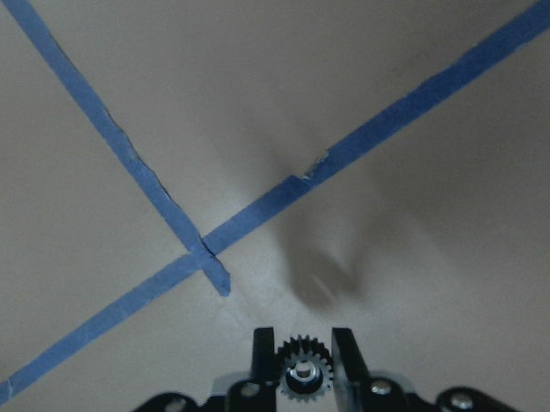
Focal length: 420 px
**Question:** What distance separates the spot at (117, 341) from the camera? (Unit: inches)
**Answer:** 8.1 in

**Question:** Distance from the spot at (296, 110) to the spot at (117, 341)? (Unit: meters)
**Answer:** 0.141 m

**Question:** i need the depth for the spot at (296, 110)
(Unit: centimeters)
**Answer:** 16.8 cm

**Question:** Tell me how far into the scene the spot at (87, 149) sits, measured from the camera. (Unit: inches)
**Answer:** 7.3 in

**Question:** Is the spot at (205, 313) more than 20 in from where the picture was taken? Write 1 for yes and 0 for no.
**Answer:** 0

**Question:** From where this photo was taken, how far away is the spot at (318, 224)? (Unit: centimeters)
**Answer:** 17.7 cm

